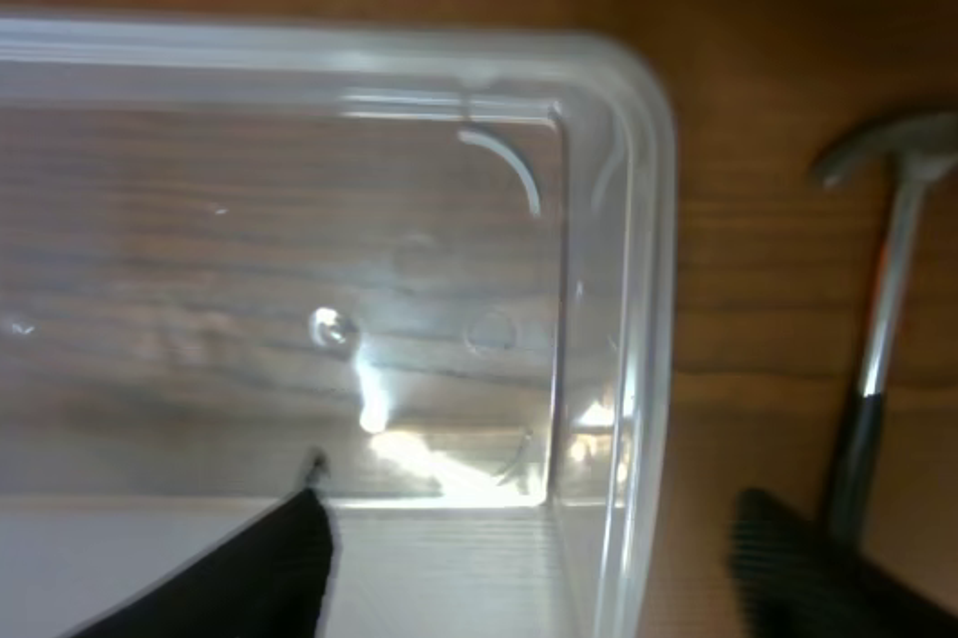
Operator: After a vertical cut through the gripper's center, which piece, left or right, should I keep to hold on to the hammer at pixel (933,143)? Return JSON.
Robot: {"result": "right"}
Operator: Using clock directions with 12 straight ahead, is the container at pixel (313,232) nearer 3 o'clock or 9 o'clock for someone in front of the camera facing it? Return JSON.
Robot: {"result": "3 o'clock"}
